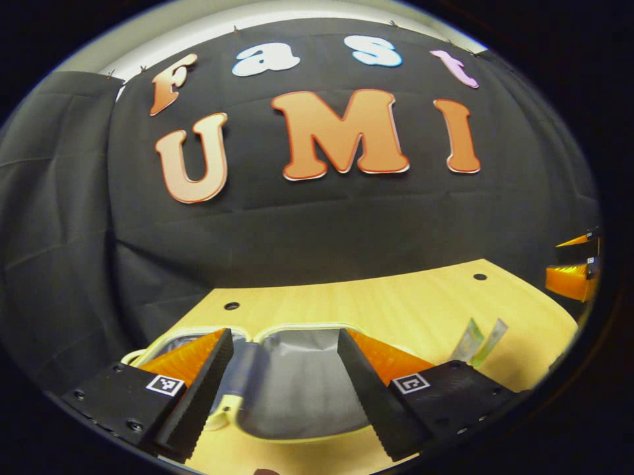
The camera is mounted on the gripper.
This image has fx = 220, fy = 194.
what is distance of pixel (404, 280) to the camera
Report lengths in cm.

Its depth is about 70.0 centimeters.

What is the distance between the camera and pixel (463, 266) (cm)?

It's 70.8 centimeters away.

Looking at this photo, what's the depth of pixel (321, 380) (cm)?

Close to 30.3 centimeters.

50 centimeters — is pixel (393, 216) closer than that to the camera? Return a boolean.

False

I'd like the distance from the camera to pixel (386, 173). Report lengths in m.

0.593 meters or so.

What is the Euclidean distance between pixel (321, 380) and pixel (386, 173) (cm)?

approx 62.8 centimeters

